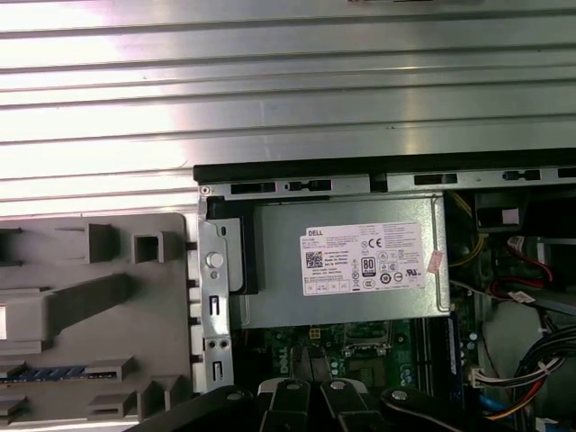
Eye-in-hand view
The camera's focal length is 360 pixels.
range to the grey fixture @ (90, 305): 29.9 centimetres
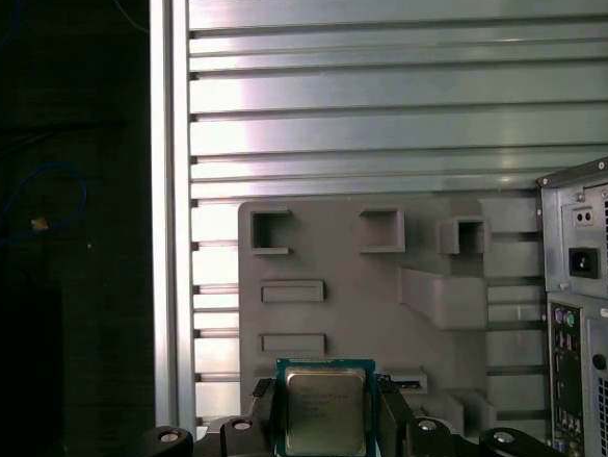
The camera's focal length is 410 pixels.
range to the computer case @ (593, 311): 29.5 centimetres
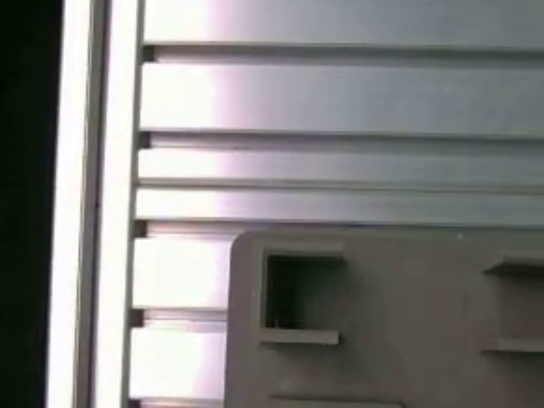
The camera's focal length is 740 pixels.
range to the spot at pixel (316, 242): 32.1 centimetres
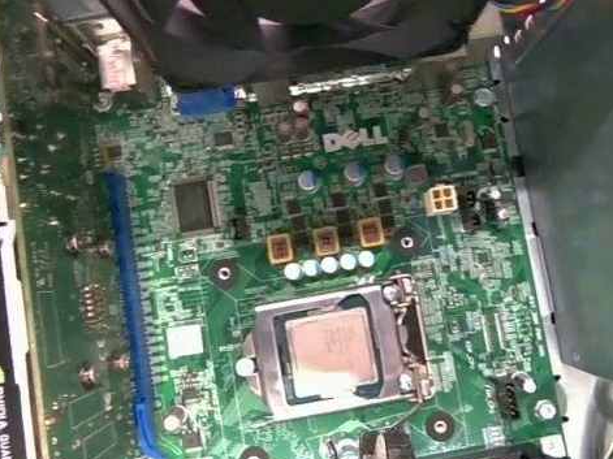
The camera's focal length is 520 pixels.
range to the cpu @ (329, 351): 20.1 centimetres
